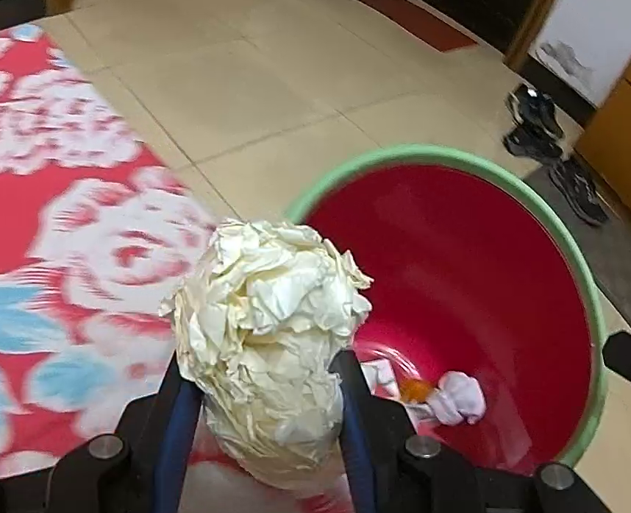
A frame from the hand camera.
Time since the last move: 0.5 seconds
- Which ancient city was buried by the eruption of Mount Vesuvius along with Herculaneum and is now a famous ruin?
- Pompeii
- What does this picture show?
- A gripper holds a crumpled cream paper ball near a red bin with a few bits of rubbish in it, beside a red floral cloth, with dark shoes on the floor in the background.
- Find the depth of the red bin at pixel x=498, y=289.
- Somewhere near 0.374 m.
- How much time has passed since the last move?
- It has been 0.5 seconds since the last move.
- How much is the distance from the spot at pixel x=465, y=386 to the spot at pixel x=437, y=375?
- Approximately 0.064 m.
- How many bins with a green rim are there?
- There is one bin with a green rim.
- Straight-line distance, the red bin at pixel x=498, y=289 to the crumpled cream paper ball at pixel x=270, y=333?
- My estimate is 0.324 m.
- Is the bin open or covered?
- The bin is open at the top.
